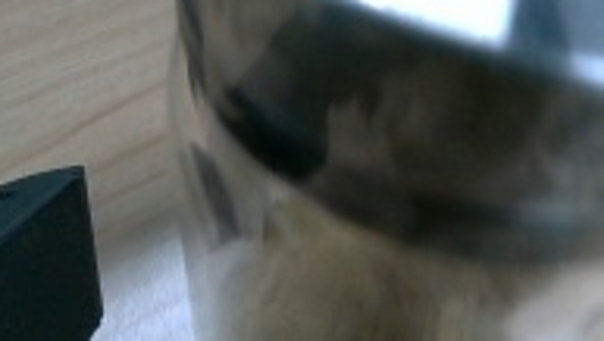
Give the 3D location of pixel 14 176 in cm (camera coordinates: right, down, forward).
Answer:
(-6.8, 0.1, 16.5)

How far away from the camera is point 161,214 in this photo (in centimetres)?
16.3

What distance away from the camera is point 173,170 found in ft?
0.55

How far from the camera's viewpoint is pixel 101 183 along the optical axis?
166 mm

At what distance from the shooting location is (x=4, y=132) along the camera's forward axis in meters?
0.17

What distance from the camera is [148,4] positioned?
0.20 meters

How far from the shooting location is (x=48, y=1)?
0.647 feet

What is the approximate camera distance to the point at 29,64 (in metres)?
0.18

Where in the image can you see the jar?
(464,136)

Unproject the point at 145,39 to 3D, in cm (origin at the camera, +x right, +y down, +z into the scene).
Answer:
(-4.3, -3.7, 19.3)

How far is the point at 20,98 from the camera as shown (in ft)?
0.58
